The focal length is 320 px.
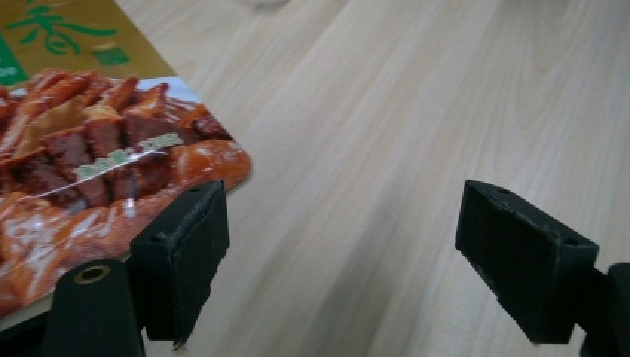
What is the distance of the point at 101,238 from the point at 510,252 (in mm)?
137

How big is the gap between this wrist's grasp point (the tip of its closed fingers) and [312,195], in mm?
34

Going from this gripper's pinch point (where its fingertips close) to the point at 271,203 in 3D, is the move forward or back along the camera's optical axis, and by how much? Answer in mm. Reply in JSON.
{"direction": "forward", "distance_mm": 30}

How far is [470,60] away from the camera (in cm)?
18.2

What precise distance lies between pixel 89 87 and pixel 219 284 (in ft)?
0.37

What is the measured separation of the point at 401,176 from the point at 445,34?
9.8cm

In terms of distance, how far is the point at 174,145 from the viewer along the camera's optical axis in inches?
5.80

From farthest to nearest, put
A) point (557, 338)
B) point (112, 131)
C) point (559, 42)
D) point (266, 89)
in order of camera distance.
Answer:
point (559, 42)
point (266, 89)
point (112, 131)
point (557, 338)

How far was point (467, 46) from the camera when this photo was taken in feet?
0.61

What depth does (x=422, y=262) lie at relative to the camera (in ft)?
0.45

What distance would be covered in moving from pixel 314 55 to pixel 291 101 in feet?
0.11

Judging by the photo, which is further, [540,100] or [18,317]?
[540,100]

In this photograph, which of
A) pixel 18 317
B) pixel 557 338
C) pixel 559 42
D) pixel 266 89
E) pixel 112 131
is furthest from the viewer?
pixel 559 42

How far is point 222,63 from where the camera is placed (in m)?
0.17

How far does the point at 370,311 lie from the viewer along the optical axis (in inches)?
5.03

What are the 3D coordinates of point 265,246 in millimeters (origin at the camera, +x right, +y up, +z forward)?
(-21, -28, 136)

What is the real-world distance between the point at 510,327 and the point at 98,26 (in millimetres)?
248

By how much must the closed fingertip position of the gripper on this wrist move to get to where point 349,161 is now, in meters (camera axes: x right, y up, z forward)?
(0.007, 0.016, 0.040)

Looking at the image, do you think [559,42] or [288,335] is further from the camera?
[559,42]

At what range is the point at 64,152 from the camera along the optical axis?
133 millimetres

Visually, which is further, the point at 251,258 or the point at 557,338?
the point at 251,258

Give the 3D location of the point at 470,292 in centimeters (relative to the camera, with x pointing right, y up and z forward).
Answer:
(6.4, -4.7, 13.2)

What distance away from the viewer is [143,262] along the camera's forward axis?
0.06 m

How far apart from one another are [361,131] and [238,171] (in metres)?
0.06

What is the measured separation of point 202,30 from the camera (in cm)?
18.2

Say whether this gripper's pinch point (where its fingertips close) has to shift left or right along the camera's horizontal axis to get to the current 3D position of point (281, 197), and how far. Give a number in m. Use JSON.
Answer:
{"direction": "left", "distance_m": 0.025}

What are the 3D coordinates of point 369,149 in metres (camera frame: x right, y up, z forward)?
(0.026, 0.014, 0.157)
